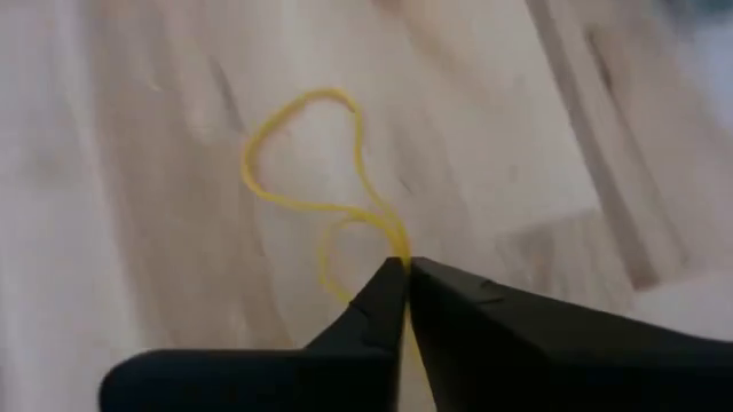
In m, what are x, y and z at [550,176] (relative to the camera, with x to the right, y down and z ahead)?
(0.065, -0.011, 0.132)

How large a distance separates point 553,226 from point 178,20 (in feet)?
0.531

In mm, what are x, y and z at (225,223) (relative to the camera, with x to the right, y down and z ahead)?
(-52, 6, 135)

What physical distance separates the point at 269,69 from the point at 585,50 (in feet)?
0.387

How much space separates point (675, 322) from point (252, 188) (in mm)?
154

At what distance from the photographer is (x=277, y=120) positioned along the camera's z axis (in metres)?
0.138

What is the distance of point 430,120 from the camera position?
0.445ft

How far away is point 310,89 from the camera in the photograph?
13.9cm

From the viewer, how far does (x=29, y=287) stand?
13.6 cm

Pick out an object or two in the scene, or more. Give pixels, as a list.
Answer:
- yellow rubber band (300, 172)

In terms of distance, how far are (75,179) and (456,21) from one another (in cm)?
15.6

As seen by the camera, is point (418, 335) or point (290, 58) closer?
point (418, 335)

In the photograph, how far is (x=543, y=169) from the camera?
13.2 centimetres

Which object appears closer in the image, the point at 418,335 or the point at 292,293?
the point at 418,335

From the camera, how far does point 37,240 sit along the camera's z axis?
0.138 metres

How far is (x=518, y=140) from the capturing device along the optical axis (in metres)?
0.134

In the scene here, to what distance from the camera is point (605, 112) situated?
0.437 feet
